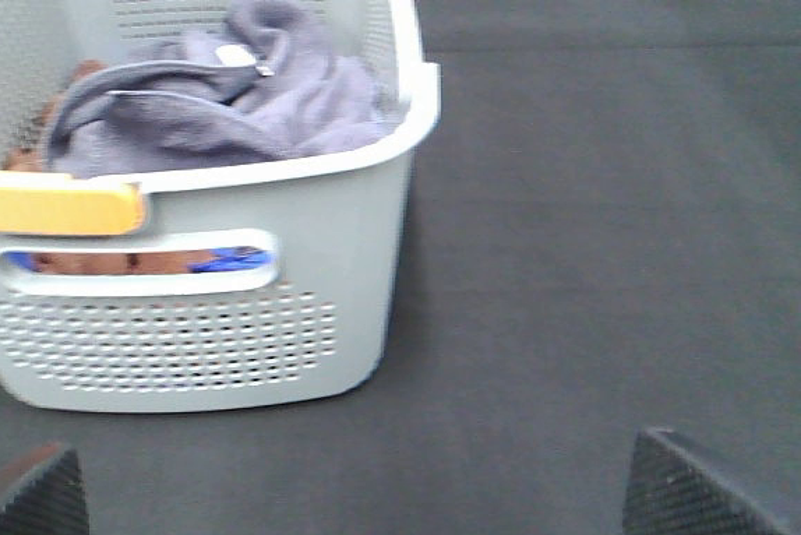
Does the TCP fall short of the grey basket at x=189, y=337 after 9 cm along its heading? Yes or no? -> Yes
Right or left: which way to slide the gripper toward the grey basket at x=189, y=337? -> Left
